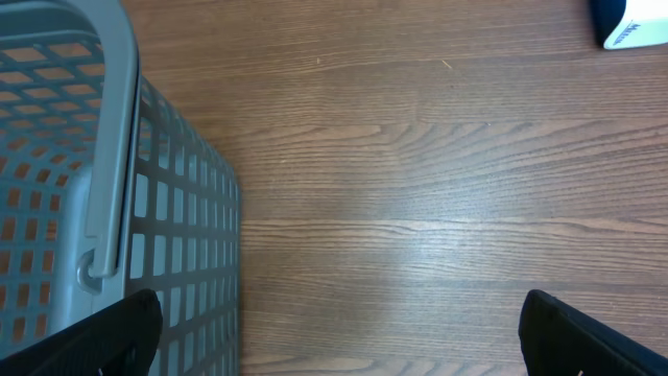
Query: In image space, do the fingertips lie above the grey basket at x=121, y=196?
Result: No.
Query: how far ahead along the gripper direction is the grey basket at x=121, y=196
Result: Approx. 7.0 centimetres.
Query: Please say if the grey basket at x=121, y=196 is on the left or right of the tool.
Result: I'm going with left.
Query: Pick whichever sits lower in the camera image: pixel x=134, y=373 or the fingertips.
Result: In the camera image, pixel x=134, y=373 appears lower than the fingertips.
